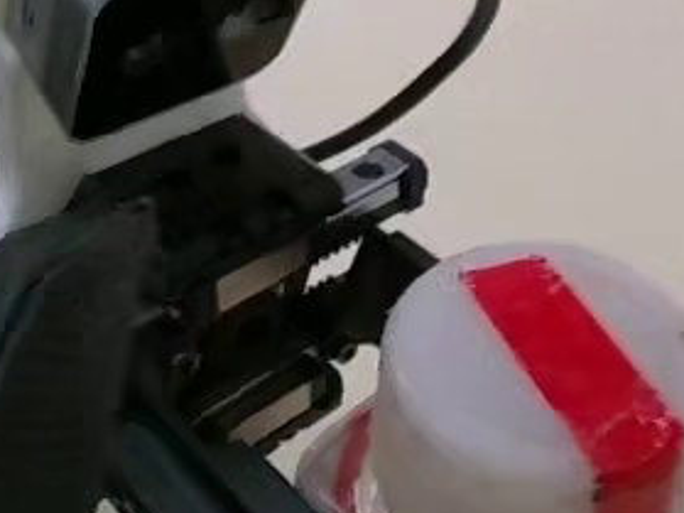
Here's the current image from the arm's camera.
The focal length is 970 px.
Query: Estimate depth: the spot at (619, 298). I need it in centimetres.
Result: 10.8 cm
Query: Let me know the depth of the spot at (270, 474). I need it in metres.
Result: 0.132 m
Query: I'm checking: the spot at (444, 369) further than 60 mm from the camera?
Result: Yes
